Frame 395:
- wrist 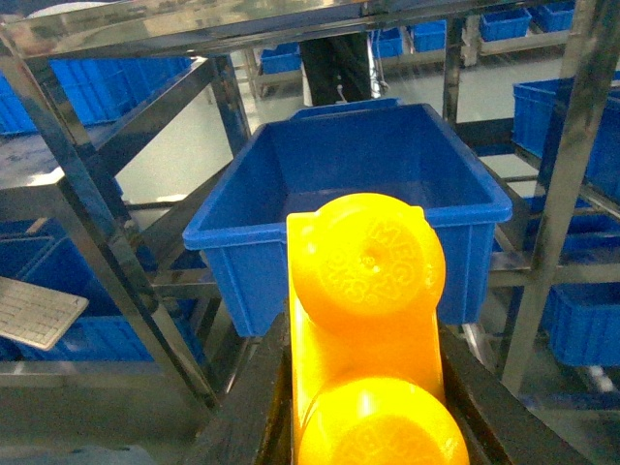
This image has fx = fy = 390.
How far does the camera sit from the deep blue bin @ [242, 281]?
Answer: roughly 0.467 meters
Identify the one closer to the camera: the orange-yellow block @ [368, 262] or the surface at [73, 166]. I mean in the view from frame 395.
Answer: the orange-yellow block @ [368, 262]
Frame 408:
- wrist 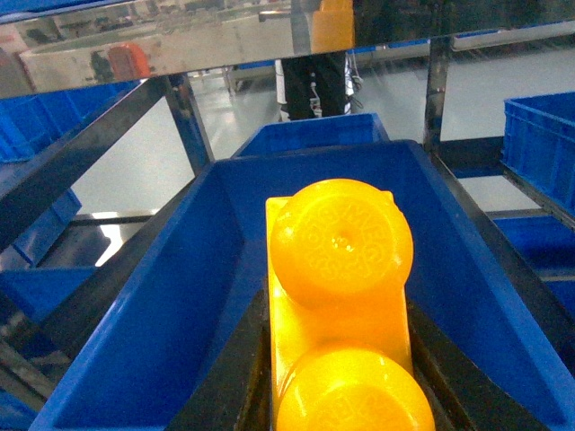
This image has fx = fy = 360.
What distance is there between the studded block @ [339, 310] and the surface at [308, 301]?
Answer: roughly 0.007 meters
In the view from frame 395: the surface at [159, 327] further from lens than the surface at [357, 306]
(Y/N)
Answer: Y
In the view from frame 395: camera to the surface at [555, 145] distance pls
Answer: roughly 0.468 meters
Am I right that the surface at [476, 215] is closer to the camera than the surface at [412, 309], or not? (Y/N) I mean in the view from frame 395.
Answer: N
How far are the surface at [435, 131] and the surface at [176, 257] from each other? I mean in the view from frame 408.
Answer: roughly 0.765 meters
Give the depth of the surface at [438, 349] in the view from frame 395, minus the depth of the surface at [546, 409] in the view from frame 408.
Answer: -0.146 meters
